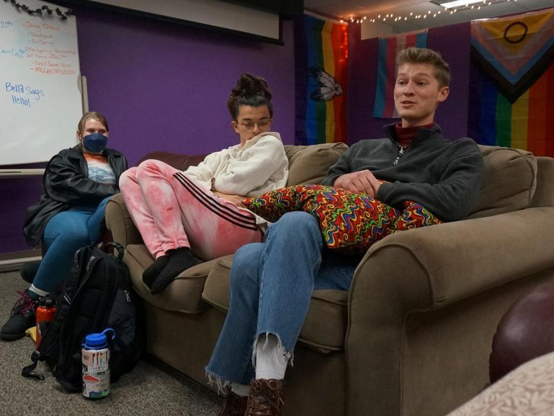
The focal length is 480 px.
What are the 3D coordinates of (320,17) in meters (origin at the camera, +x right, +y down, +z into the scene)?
(0.46, -2.01, 5.05)

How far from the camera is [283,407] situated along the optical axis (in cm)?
120

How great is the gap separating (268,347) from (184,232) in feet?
2.08

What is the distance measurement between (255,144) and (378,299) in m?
1.02

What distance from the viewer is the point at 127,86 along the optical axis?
360 cm

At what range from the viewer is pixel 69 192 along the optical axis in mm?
2291

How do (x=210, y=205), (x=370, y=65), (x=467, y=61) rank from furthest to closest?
(x=370, y=65)
(x=467, y=61)
(x=210, y=205)

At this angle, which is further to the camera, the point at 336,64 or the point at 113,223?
the point at 336,64

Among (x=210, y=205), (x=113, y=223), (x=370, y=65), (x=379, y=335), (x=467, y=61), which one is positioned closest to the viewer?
(x=379, y=335)

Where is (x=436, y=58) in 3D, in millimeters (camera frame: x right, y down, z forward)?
(511, -479, 1538)

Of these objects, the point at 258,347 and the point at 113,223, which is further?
the point at 113,223

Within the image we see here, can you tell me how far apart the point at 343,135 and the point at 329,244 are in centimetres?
421

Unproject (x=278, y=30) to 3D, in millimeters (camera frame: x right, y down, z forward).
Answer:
(17, -1582, 4266)

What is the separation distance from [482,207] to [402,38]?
11.3 feet

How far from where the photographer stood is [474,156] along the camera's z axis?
1.38m

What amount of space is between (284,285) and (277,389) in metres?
0.23

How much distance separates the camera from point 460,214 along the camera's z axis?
1319 mm

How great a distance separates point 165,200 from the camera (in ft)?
5.14

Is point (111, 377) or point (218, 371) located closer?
point (218, 371)

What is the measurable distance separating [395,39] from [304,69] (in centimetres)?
92

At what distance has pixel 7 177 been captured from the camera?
2.99m

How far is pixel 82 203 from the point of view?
234cm

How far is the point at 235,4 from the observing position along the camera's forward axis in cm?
389
